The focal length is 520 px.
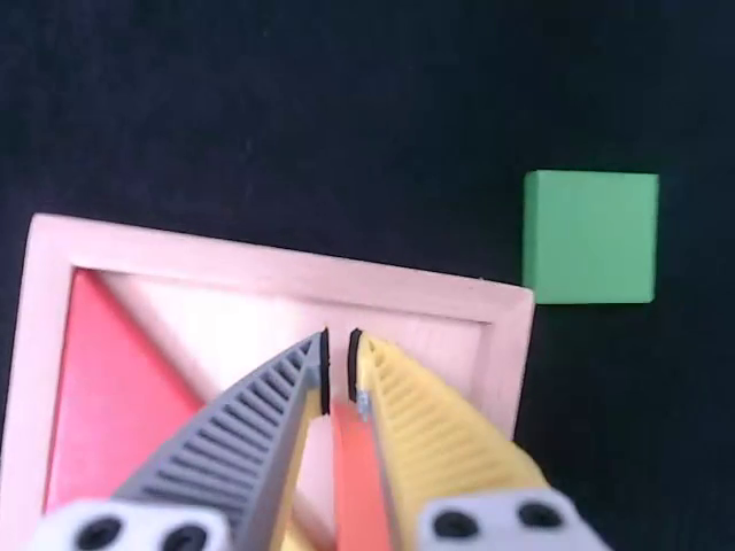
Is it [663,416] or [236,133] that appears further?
[663,416]

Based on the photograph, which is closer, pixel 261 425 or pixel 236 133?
pixel 261 425

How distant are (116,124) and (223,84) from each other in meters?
0.026

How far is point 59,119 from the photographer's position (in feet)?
0.390

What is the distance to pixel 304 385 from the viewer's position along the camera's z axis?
4.33 inches

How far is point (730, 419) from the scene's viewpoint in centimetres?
15.7

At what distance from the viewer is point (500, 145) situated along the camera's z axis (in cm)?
14.0

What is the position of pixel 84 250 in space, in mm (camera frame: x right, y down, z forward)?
(-63, -4, 122)

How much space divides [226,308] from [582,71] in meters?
0.113

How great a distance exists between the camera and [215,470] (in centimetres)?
8.4

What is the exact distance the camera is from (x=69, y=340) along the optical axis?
4.87 inches

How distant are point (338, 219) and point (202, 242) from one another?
0.034 m

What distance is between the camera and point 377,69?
0.428ft

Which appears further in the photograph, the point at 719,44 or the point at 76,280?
the point at 719,44

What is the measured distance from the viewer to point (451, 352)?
0.143 meters

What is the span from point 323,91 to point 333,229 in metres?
0.034

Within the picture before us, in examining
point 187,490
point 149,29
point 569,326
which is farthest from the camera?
point 569,326

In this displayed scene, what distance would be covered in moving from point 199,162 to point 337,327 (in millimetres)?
54

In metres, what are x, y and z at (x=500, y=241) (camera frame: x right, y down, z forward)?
(0.039, -0.008, 0.142)

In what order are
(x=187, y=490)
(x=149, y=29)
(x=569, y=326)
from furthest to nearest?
(x=569, y=326)
(x=149, y=29)
(x=187, y=490)

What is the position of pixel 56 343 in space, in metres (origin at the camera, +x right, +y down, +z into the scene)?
(-0.070, 0.017, 0.123)

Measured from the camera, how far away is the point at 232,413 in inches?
3.89
